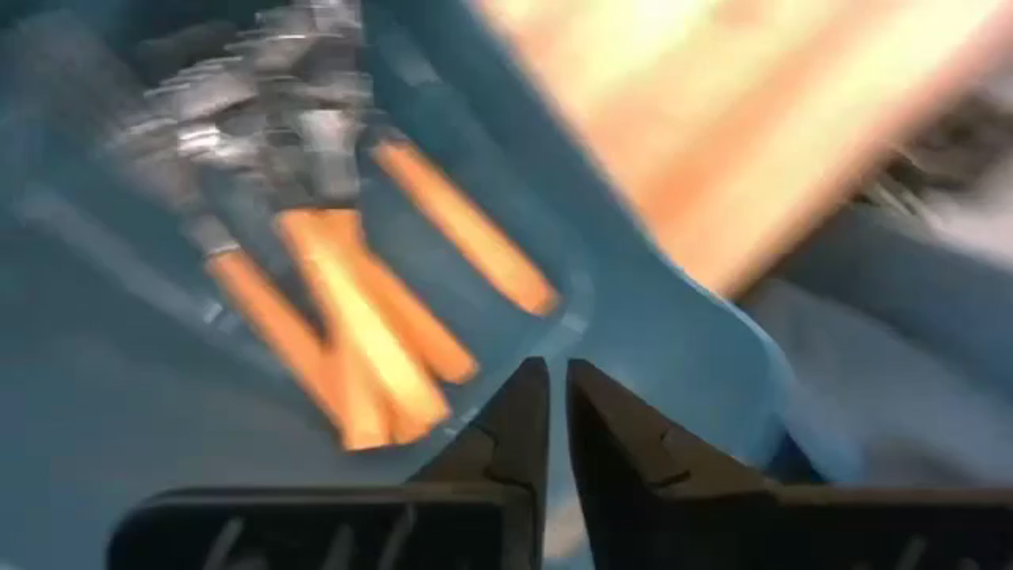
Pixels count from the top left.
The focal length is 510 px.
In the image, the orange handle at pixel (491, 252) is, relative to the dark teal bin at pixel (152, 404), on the right.
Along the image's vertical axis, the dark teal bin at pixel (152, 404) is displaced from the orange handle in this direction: down.
